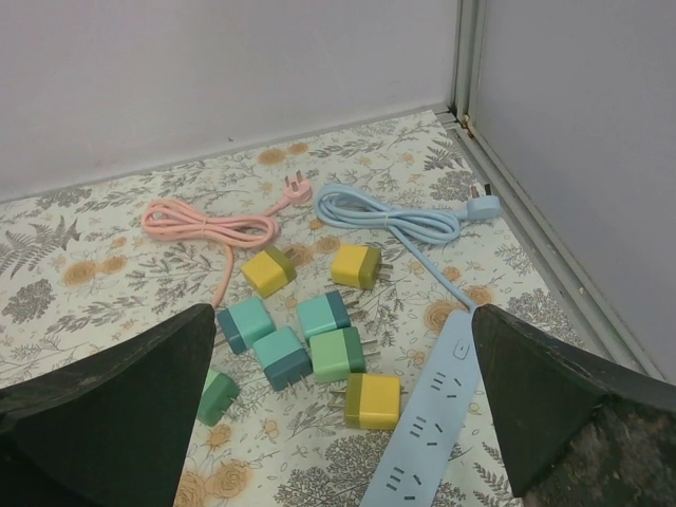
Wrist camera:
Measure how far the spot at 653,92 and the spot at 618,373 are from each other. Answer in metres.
0.377 m
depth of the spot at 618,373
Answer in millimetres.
88 mm
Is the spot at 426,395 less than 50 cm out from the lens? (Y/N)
Y
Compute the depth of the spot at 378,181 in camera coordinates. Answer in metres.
0.595 m
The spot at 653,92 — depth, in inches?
14.4 in
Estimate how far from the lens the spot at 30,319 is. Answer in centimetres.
50.9 cm
